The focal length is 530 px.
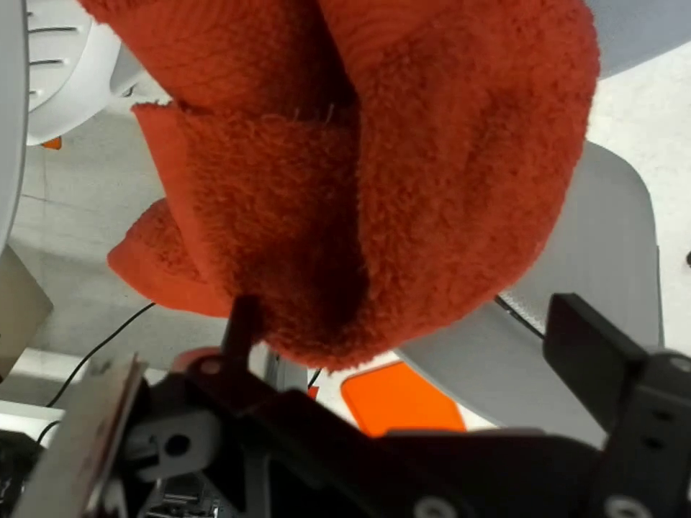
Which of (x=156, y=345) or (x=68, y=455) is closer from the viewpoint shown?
(x=68, y=455)

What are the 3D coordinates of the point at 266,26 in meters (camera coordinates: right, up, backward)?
(-0.022, 0.065, -0.147)

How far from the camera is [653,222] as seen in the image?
0.39m

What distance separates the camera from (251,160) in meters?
0.15

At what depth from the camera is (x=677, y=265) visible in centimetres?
136.2

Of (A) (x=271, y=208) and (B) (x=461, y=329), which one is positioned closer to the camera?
(A) (x=271, y=208)

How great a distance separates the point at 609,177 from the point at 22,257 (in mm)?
1321

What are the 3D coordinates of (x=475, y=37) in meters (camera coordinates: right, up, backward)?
(0.036, 0.061, -0.149)

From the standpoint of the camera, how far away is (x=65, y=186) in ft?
3.88

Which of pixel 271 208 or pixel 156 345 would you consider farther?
pixel 156 345

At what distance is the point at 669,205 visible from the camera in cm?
127.4

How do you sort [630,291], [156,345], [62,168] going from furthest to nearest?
[156,345]
[62,168]
[630,291]

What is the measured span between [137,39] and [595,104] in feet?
3.88

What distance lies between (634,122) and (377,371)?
0.84 metres

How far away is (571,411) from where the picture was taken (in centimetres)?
25.0

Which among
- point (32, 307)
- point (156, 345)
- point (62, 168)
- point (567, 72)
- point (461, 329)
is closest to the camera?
point (567, 72)

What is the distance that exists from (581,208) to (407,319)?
0.772 ft

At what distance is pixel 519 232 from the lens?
6.65 inches

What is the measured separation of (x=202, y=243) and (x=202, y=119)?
3.7cm

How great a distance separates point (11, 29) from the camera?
0.22 m

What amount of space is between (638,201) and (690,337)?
4.368 ft

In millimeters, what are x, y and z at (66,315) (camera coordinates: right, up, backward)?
(-743, -151, -1363)

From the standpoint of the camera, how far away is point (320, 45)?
0.16 metres
